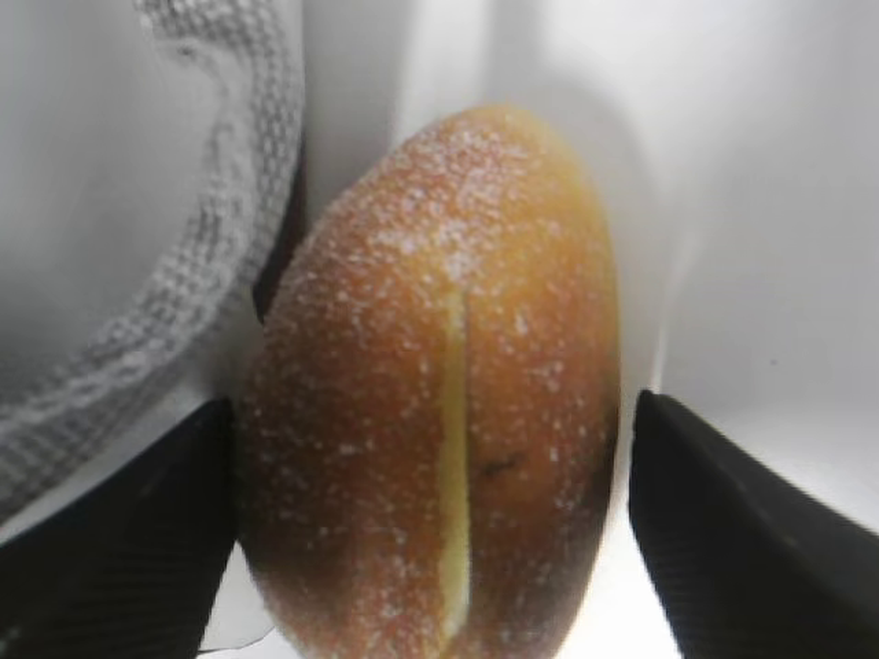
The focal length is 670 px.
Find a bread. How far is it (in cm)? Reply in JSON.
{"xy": [429, 405], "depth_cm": 9.5}
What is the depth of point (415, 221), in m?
0.103
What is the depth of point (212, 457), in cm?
10.4
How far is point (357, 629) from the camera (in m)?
0.103
